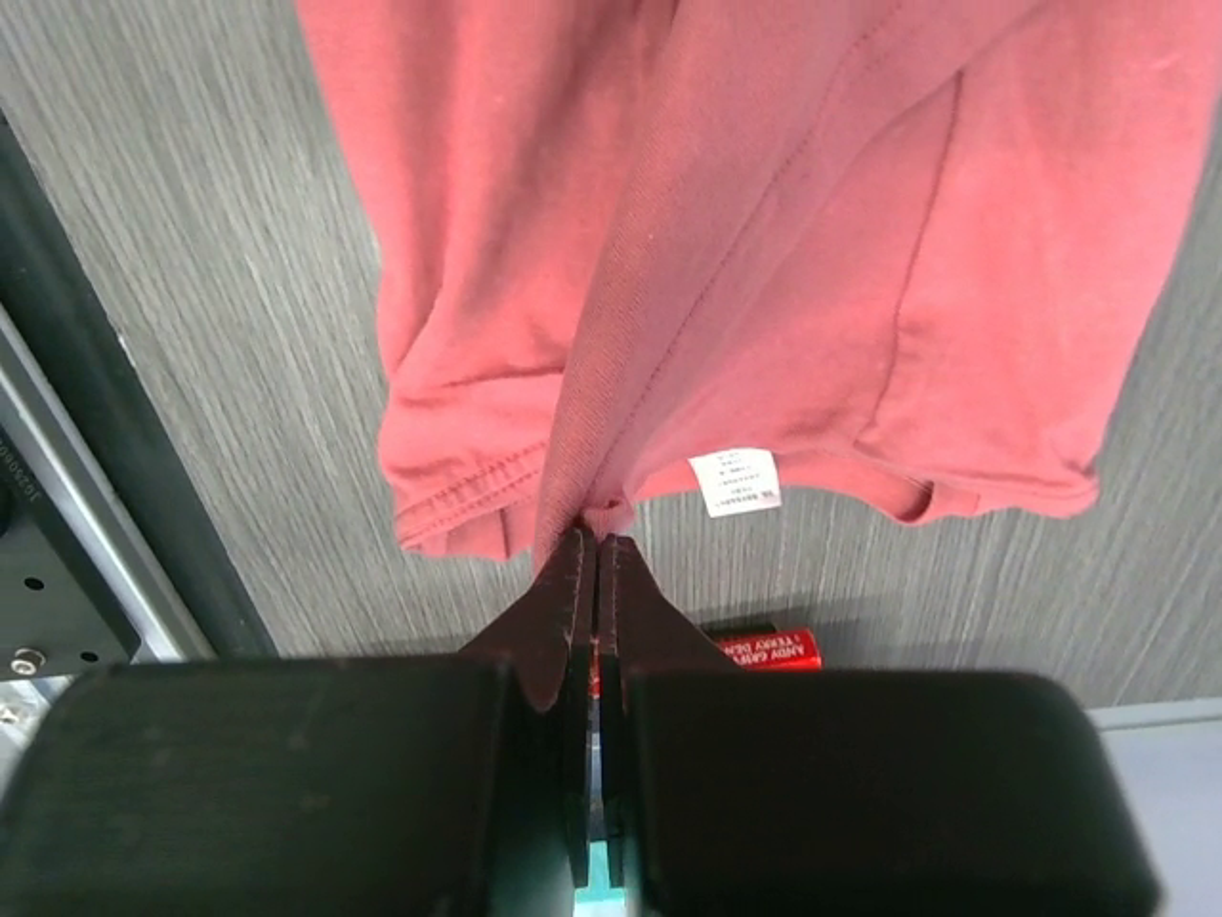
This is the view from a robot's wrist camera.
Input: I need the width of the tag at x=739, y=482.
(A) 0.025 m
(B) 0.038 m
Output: A
